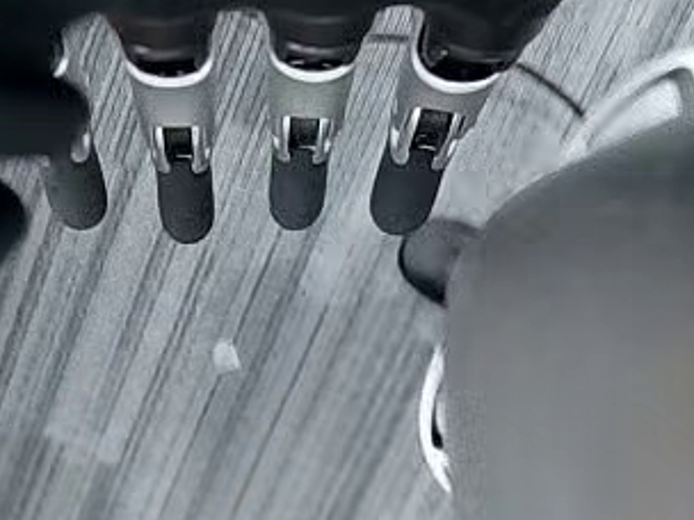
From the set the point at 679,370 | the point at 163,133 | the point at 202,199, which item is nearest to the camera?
the point at 679,370

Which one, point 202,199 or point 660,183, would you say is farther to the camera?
point 202,199

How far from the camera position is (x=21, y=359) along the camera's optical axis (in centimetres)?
60.9

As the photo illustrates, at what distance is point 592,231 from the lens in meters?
0.120

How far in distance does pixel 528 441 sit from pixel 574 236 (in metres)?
0.032

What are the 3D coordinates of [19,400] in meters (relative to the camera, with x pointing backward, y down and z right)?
(-0.609, 0.124, -0.296)

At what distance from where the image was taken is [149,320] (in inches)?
24.36

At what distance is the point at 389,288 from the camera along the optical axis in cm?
63.6

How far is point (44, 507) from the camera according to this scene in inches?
23.97

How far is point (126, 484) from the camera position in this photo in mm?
615

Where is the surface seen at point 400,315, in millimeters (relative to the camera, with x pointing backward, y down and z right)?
(-636, 48, 44)

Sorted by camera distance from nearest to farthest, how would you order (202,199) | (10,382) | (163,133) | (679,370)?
(679,370) < (163,133) < (202,199) < (10,382)

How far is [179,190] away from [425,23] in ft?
0.260

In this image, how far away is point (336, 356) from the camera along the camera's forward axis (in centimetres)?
63.1

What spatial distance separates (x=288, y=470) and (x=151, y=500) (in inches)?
5.09

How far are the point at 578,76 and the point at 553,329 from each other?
56.6 centimetres

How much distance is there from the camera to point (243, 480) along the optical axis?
0.623 metres

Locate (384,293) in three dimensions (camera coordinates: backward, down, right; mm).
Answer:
(-635, 29, 30)

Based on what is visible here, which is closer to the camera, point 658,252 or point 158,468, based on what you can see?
point 658,252

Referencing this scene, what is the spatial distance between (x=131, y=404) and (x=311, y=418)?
162 millimetres

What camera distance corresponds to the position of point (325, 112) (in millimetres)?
153

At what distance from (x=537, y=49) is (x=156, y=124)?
0.539m

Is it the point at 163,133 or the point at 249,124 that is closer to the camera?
the point at 163,133
